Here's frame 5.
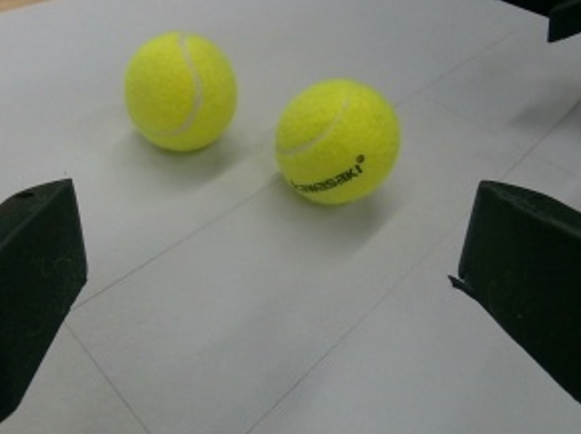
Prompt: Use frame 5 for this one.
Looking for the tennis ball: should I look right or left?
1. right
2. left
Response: 2. left

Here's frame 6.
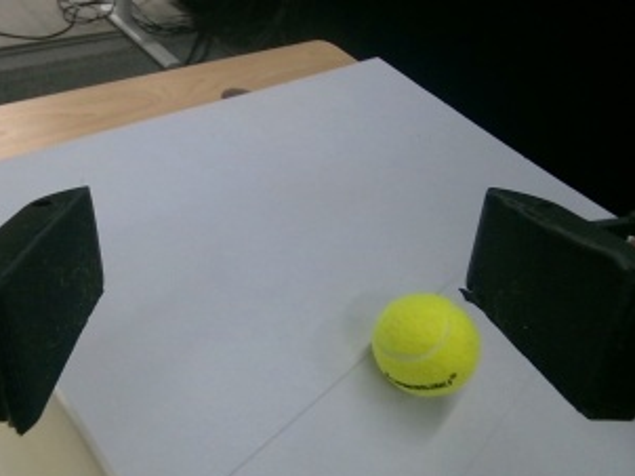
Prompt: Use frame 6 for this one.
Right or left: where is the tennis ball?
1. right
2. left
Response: 1. right

